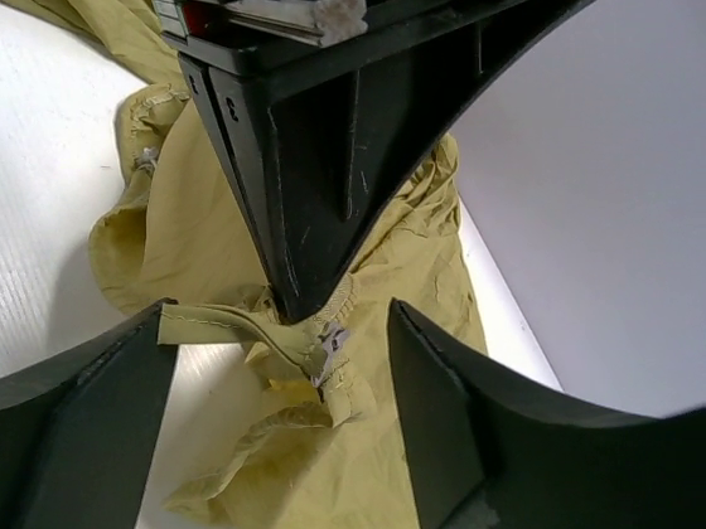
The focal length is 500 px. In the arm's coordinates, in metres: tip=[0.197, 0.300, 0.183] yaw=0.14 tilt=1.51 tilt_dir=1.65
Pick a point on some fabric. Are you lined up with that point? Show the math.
Fabric: at (315, 479)
Spot straight below the gripper: (282, 311)
Error right in the image ≈ 0.138 m
Error up in the image ≈ -0.013 m
Image right, in the arm's axes = (cos(yaw), sin(yaw)) = (cos(0.14), sin(0.14)) = (0.990, 0.140)
Image up, in the arm's axes = (-sin(yaw), cos(yaw)) = (-0.140, 0.990)
Move = error right × image right + error up × image up = 0.138 × (0.990, 0.140) + (-0.013) × (-0.140, 0.990) = (0.138, 0.006) m
New position = tip + move = (0.197, 0.300) + (0.138, 0.006) = (0.335, 0.306) m
Length of the move = √(0.138² + 0.006²) = 0.138 m
Lined up (within 0.02 m)? 0.138 ≥ 0.02, so no
